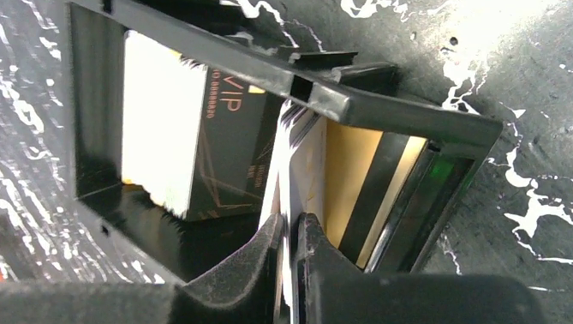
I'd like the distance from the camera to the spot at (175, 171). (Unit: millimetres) 192 mm
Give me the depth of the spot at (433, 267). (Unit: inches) 7.3 in
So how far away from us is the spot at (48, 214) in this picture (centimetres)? 41.5 cm
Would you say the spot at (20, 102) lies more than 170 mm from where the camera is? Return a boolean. True
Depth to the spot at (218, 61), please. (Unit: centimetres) 13.2 cm
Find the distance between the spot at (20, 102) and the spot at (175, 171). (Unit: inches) 10.9 in
